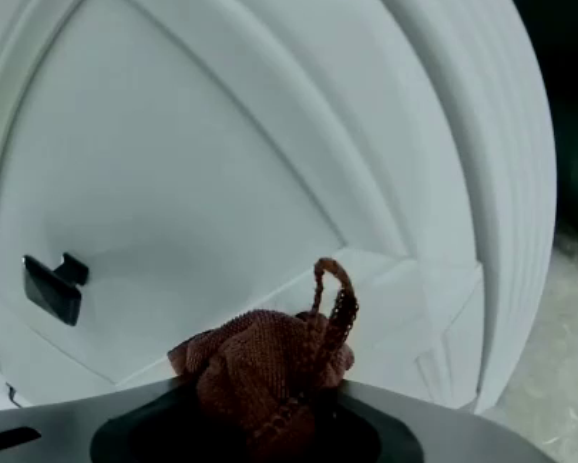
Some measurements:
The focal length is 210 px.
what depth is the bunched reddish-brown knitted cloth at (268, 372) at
0.072 meters
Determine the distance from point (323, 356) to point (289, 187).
0.067 meters
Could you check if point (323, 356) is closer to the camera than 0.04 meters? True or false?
false
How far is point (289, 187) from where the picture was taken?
0.067 meters
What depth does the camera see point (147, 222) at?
0.066 meters
